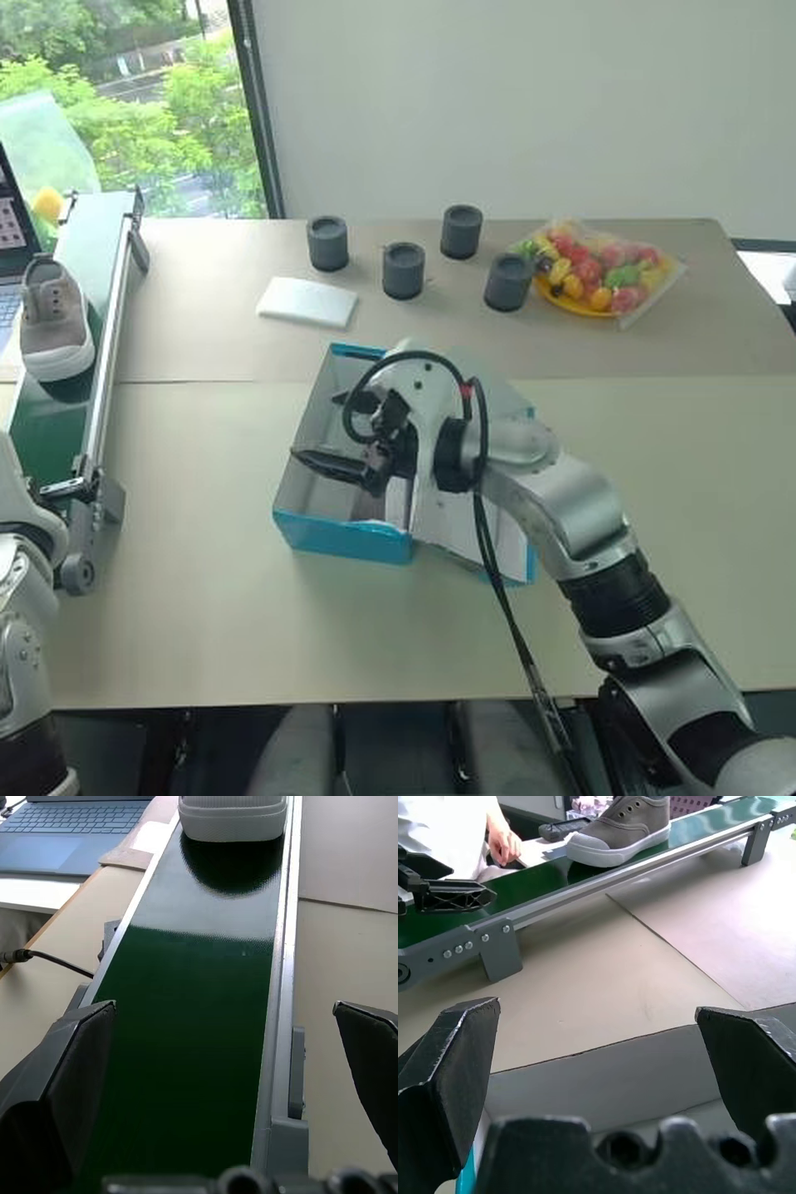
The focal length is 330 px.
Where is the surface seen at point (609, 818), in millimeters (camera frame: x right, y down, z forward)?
(15, -220, 410)

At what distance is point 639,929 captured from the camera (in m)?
0.419

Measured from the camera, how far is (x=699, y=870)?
1.738 ft

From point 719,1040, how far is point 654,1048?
0.093 m

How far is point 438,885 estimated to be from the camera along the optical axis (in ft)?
0.904

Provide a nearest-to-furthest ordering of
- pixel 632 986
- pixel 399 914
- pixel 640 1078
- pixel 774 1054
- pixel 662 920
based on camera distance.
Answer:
pixel 774 1054, pixel 640 1078, pixel 399 914, pixel 632 986, pixel 662 920

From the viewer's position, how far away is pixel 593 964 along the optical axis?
14.54 inches

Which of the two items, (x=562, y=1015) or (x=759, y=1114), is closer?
(x=759, y=1114)

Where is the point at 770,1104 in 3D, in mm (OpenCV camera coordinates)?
(36, 23, 70)

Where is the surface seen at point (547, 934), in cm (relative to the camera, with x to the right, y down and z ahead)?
(-6.3, -7.8, 41.9)

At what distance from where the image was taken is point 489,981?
35.4 cm

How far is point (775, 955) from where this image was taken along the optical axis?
0.365 meters

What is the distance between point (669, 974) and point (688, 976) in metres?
0.019

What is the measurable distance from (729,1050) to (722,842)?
1.438ft

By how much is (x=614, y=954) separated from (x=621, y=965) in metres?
0.022

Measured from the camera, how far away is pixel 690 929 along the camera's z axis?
0.411m

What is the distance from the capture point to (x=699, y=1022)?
0.347ft

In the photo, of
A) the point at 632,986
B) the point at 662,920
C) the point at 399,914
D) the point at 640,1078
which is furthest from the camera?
the point at 662,920

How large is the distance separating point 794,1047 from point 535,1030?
0.820 feet

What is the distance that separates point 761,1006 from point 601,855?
238mm

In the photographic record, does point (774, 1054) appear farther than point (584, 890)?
No

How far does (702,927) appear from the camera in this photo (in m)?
0.414

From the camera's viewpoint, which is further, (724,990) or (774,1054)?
(724,990)
